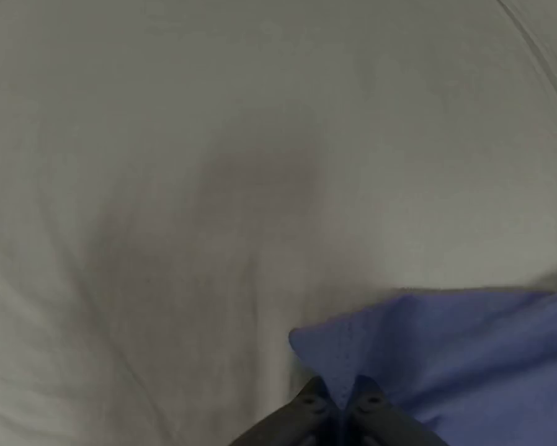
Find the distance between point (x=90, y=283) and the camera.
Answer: 5.0 inches
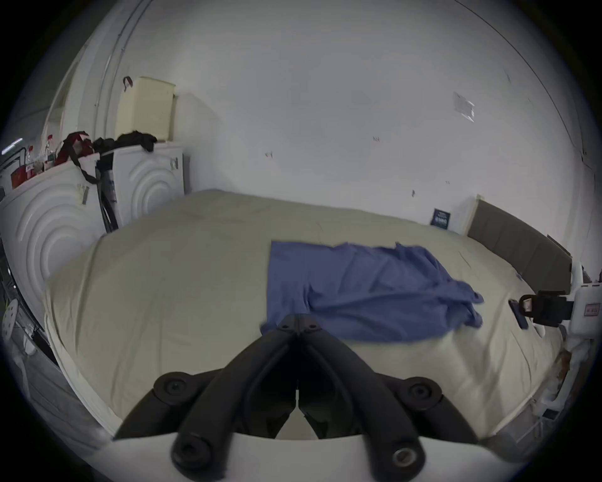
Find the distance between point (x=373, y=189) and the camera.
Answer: 41.2 inches
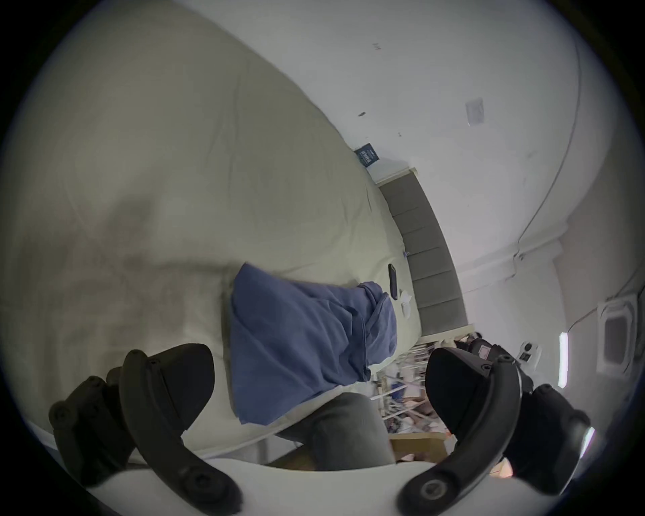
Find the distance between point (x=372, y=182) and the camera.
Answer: 44.2 inches
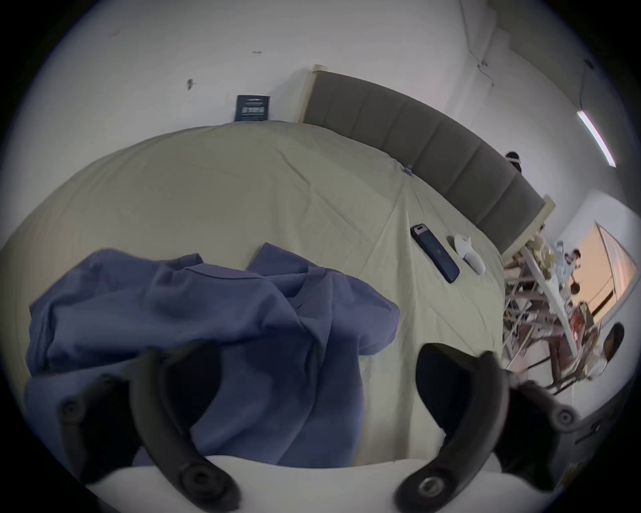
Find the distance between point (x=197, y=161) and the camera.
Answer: 12.1 inches
